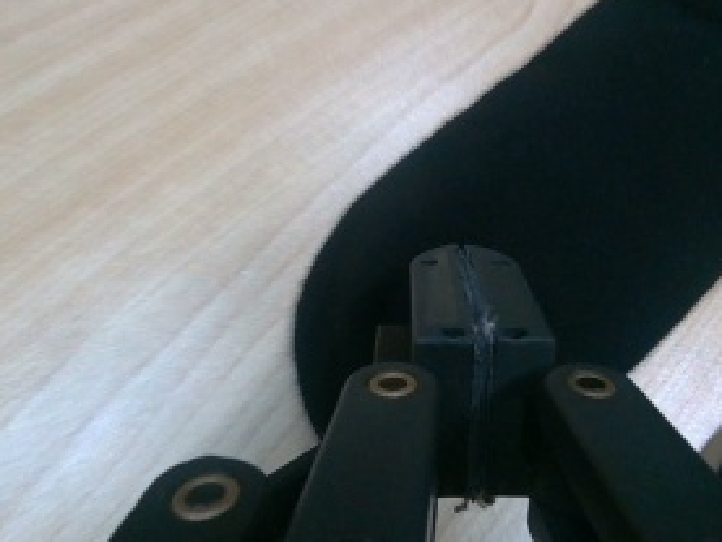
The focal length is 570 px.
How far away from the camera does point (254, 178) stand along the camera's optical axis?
14.7 cm

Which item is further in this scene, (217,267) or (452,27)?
(452,27)

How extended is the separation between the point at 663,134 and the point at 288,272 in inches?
4.29

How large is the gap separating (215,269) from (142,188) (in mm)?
30

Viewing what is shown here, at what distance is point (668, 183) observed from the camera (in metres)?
0.14

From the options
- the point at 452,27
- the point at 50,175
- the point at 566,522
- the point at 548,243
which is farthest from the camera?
the point at 452,27

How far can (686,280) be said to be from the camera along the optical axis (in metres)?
0.14

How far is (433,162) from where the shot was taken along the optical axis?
0.15 m

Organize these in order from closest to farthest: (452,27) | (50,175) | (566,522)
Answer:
1. (566,522)
2. (50,175)
3. (452,27)

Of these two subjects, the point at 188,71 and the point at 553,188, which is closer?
the point at 553,188

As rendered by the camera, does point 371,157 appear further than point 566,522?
Yes

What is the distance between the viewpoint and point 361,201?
14.1 cm

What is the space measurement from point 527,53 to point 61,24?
134 millimetres

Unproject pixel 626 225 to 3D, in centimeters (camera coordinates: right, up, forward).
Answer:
(6.6, 1.1, 13.6)

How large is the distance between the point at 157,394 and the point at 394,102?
9.6 cm

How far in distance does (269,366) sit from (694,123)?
0.435ft

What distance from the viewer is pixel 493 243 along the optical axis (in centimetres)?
12.8

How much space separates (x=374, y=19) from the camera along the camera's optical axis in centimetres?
16.9

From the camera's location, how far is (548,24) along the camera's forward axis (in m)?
0.17

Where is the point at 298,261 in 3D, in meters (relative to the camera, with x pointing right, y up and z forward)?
(-0.015, 0.002, 0.138)

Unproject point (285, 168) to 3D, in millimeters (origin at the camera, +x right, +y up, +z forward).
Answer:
(-19, 26, 148)

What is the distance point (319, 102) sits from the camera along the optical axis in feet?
0.51

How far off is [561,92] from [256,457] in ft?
0.41
